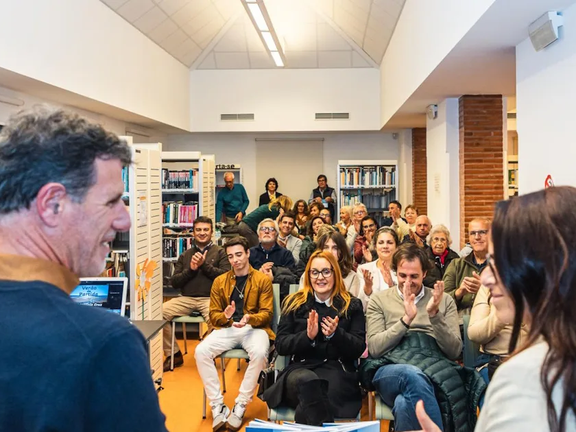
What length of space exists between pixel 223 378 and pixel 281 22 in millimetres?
7616

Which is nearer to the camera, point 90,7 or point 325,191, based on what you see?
point 90,7

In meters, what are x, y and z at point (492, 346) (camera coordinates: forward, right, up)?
(3.71, 1.24, -0.79)

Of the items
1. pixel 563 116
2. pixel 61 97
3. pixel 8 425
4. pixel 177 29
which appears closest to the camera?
pixel 8 425

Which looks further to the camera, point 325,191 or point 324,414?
point 325,191

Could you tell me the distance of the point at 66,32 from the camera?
720 centimetres

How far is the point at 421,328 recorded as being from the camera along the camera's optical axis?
370cm

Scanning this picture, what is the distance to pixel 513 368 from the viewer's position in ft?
3.54

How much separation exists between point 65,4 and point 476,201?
5.36 m

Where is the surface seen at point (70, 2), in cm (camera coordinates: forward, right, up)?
(731, -256, 252)

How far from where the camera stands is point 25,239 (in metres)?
0.93

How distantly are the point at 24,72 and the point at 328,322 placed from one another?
4.46 meters

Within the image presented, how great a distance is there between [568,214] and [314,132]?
12.6 meters

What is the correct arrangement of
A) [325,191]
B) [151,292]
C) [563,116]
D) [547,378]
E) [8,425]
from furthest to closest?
[325,191]
[151,292]
[563,116]
[547,378]
[8,425]

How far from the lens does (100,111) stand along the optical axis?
366 inches

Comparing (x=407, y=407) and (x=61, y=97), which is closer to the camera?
(x=407, y=407)

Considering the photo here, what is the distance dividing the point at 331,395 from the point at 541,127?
251 centimetres

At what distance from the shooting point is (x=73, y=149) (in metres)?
0.95

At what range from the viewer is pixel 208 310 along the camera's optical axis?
587cm

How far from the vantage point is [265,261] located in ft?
20.4

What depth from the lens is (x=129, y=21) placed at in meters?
9.22

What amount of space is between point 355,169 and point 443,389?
27.1 ft

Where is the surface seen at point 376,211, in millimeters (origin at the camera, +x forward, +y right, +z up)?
(11931, 1722, 86)
